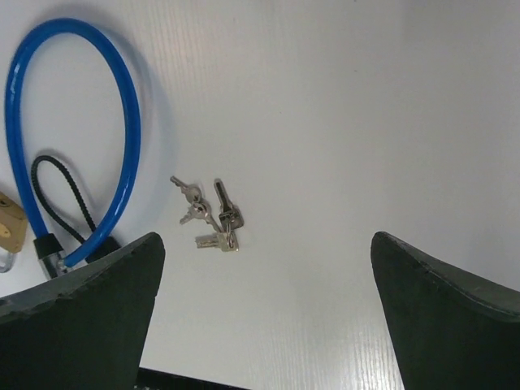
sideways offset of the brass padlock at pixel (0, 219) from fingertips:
Left: 28.6 cm.
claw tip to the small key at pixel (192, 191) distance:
15.3 cm.
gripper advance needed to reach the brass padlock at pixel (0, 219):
13.5 cm.
